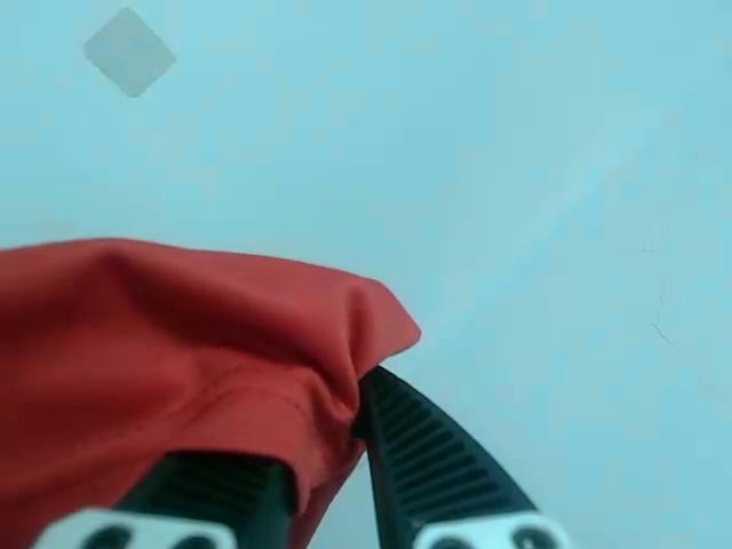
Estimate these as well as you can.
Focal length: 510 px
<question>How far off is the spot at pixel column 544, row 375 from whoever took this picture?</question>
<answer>I'd estimate 18.7 in.</answer>
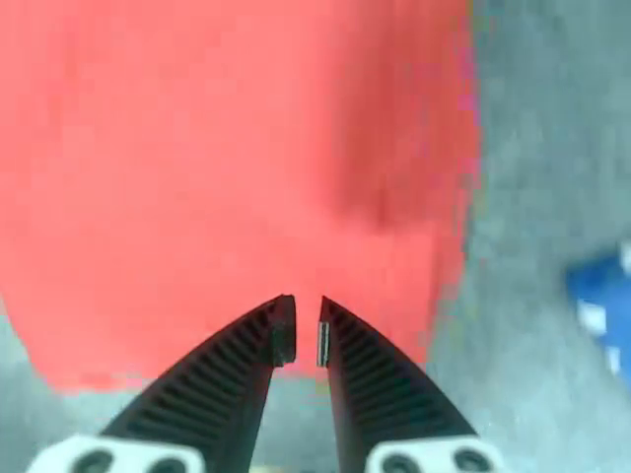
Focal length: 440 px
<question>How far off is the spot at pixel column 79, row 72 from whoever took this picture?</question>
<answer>I'd estimate 5.9 in.</answer>
